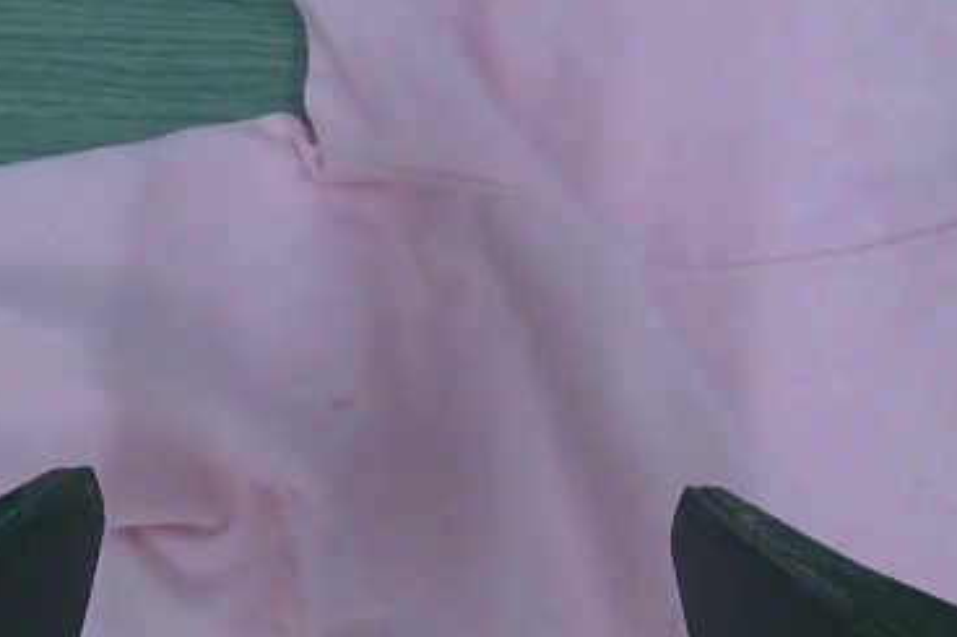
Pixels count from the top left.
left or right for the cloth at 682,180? right
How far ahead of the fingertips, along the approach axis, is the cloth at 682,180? about 0.117 m
